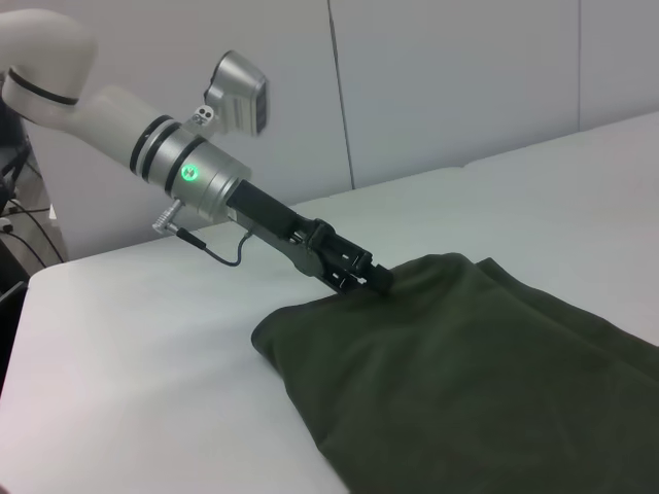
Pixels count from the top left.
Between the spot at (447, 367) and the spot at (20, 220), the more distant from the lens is the spot at (20, 220).
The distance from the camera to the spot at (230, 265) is 69.5 centimetres.
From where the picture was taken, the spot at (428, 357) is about 47.1 centimetres away.
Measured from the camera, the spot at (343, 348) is 49.7 centimetres away.
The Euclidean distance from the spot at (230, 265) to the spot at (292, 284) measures 9.2 centimetres.
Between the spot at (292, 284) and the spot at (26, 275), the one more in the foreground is the spot at (292, 284).
